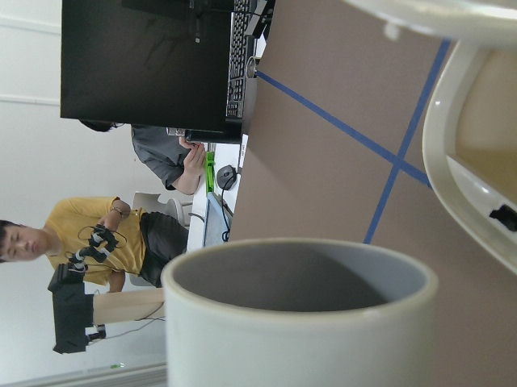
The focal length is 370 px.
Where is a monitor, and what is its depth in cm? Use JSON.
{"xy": [145, 64], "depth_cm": 71.9}
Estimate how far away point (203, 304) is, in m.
0.09
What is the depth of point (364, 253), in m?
0.14
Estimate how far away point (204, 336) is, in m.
0.09
